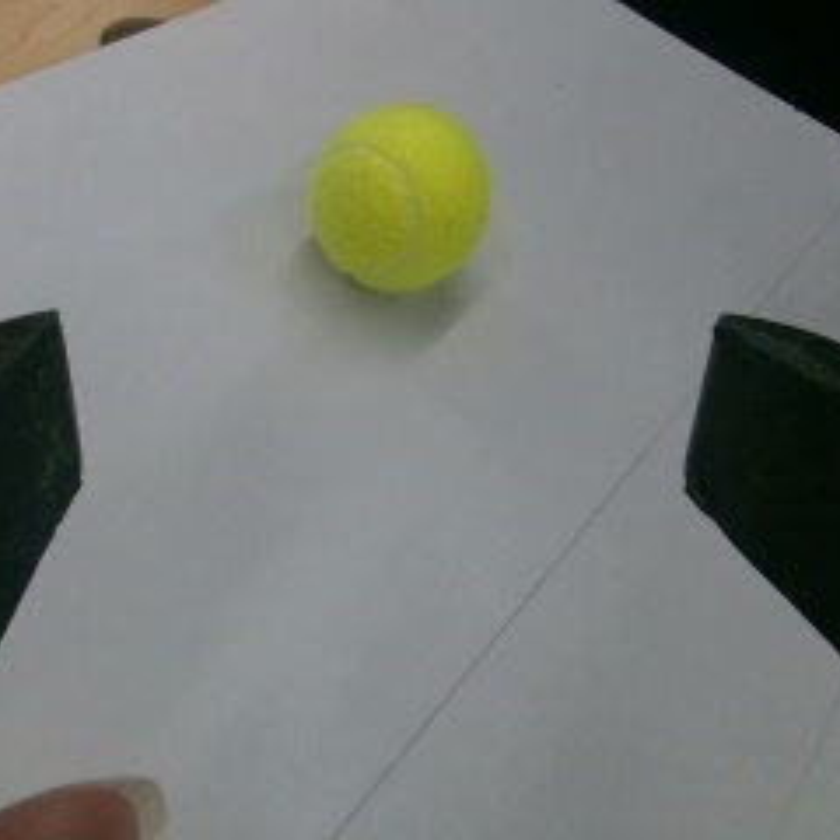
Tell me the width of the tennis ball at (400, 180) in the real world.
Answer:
~6.3 centimeters
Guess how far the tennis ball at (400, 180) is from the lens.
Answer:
~25.2 centimeters
